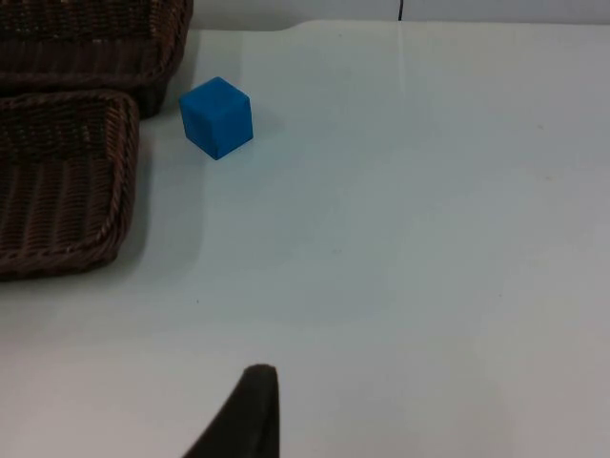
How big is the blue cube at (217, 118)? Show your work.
Physical size ≈ 6.7 cm
Endpoints: (200, 86), (235, 149)
Size in pixels = √((235 - 200)² + (149 - 86)²) = 72 px
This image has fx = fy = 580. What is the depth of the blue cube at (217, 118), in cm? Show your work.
Depth = focal length × physical size / size in pixels = 580 × 6.7 / 72 = 54.0 cm
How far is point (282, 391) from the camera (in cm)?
41.3
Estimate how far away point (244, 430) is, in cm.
8.7
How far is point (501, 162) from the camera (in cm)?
56.3
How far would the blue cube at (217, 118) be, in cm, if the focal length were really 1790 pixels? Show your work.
Depth = focal length × physical size / size in pixels = 1790 × 6.7 / 72 = 166.6 cm
